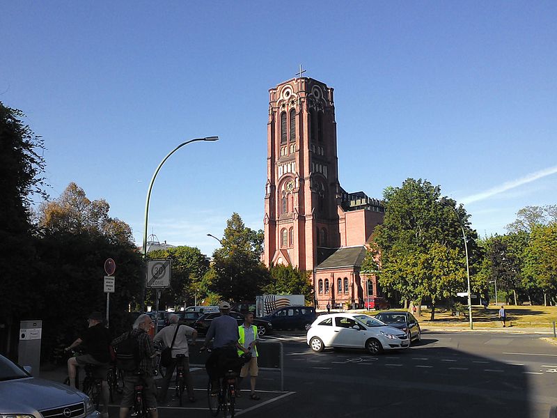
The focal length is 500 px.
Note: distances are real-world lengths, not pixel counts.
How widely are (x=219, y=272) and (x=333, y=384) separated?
1694 inches

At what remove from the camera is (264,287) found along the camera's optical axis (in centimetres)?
6006

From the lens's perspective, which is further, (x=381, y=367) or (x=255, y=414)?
(x=381, y=367)

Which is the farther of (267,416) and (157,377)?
(157,377)

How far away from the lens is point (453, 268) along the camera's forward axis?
44906 mm

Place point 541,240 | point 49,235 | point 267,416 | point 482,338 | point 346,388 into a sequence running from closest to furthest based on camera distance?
point 267,416 < point 346,388 < point 49,235 < point 482,338 < point 541,240

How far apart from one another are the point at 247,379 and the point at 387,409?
211 inches

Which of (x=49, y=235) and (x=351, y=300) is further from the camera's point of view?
(x=351, y=300)

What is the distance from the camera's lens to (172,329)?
1047 centimetres

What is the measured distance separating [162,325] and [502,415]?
2622cm

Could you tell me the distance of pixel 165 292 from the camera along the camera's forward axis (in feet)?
202

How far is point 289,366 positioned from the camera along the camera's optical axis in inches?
634

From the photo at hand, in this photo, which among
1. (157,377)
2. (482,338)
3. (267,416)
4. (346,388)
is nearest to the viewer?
(267,416)

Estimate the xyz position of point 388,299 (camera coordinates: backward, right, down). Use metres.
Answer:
(-71.44, 15.62, 12.85)

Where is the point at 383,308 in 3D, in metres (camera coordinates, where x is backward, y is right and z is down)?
(-69.38, 14.60, 13.82)

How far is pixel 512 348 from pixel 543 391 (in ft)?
36.6

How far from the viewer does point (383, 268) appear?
176 feet

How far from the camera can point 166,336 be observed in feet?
34.3

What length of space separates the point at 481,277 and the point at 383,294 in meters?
30.7

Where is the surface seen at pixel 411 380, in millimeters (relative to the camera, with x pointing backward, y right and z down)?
(-12578, 3345, 4306)

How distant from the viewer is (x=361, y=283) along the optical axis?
7688cm

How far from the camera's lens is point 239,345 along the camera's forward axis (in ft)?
33.6

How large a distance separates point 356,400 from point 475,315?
4972cm
